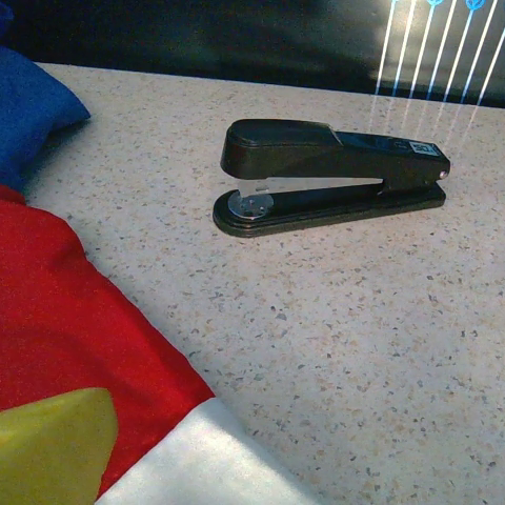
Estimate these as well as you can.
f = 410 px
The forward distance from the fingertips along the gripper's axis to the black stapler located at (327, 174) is 173 mm.
